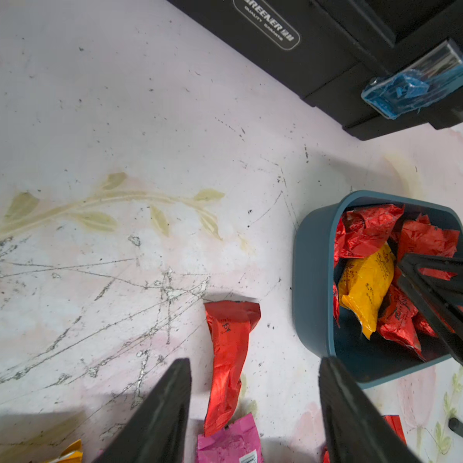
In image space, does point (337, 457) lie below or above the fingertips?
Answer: Point (337, 457) appears below the fingertips in the image.
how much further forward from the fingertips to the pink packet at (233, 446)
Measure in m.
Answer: Roughly 0.052 m.
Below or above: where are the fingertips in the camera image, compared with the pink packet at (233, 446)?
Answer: In the camera image, the fingertips are above the pink packet at (233, 446).
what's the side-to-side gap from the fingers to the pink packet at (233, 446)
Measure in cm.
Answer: Probably 1.8 cm to the left.
